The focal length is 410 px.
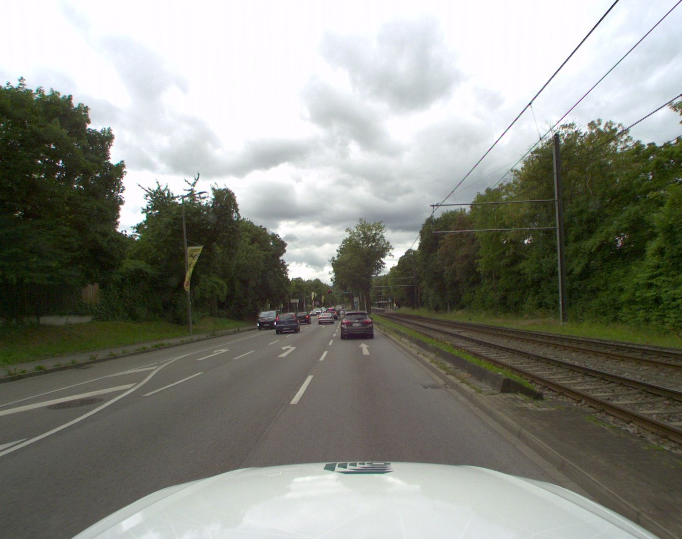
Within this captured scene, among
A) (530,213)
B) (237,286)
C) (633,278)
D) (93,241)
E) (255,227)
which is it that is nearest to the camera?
(633,278)

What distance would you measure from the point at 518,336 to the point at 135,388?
16351mm

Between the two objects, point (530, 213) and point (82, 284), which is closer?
point (82, 284)

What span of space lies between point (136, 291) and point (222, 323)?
15.2 metres

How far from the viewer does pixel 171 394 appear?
7791 millimetres

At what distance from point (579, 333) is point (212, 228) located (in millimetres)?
28826

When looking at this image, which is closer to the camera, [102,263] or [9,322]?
[9,322]

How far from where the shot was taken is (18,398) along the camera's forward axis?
28.1 ft

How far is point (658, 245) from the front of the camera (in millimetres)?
17641

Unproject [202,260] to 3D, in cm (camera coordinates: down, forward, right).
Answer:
(-63, 3348, -1116)

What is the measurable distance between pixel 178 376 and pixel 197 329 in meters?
27.6

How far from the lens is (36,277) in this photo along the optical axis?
17.1 meters

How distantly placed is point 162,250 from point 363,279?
115 feet

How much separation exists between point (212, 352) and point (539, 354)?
12.3 meters

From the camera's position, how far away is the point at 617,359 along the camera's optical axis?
10.9 meters

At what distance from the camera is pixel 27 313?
67.4ft

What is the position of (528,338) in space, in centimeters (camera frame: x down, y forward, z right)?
(304, 1765, 833)

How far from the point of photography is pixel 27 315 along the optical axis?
809 inches

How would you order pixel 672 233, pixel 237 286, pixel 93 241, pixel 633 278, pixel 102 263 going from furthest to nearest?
pixel 237 286, pixel 102 263, pixel 93 241, pixel 633 278, pixel 672 233

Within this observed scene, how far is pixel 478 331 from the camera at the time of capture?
83.0 ft

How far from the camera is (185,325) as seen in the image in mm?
35636

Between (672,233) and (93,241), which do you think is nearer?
(672,233)

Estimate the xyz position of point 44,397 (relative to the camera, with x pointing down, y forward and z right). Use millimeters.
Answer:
(2584, 8252, -6010)
